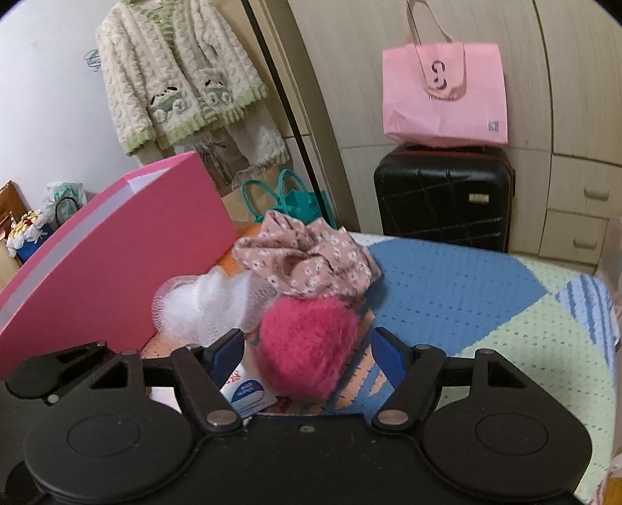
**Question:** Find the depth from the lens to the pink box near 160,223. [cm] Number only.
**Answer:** 23.2

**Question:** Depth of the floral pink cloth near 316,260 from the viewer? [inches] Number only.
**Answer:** 6.7

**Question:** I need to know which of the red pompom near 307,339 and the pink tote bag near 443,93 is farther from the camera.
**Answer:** pink tote bag

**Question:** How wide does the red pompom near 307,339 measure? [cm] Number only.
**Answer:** 5.1

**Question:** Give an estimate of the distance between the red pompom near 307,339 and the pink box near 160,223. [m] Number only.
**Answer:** 0.175

